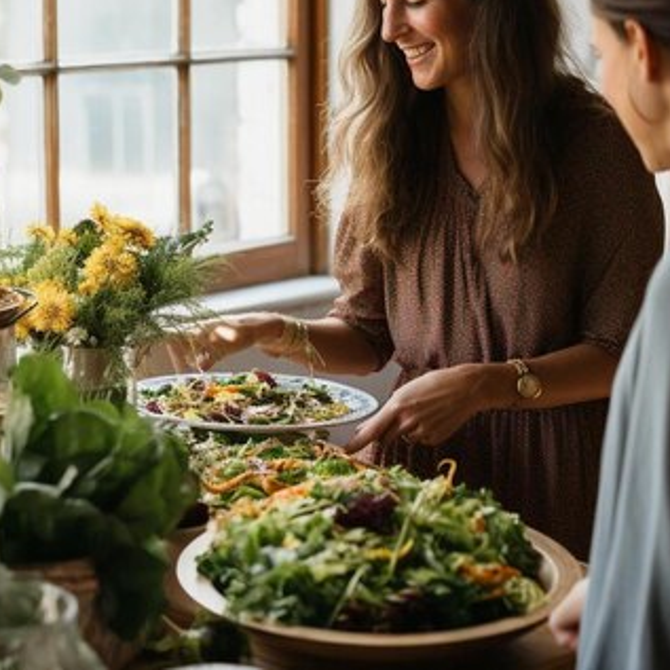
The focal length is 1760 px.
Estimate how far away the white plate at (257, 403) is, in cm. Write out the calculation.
Opposite edges: (135, 403), (378, 403)
Actual size ≈ 38.3 cm
Size in the image = 378 - 135 = 243 px
Depth = focal length · actual size / size in the image = 1760 · 38.3 / 243 = 277.4 cm
